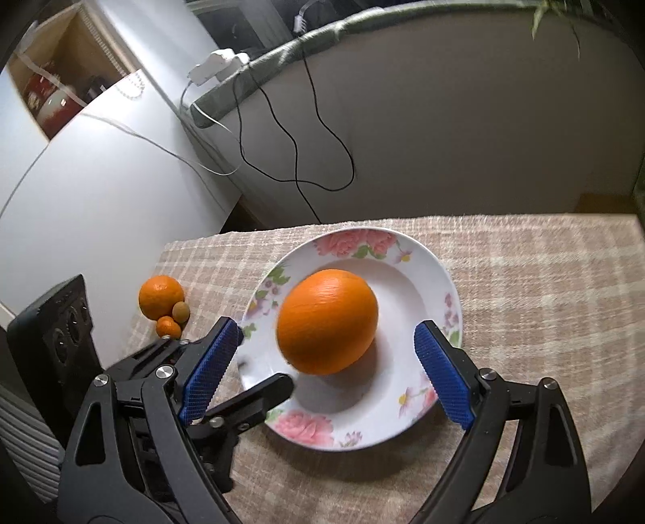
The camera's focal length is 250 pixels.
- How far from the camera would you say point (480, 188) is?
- 46.5 cm
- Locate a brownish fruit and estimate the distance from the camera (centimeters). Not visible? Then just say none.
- (182, 311), 29.7 cm
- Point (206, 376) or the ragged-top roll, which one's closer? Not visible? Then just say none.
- none
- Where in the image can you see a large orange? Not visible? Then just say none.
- (327, 321)
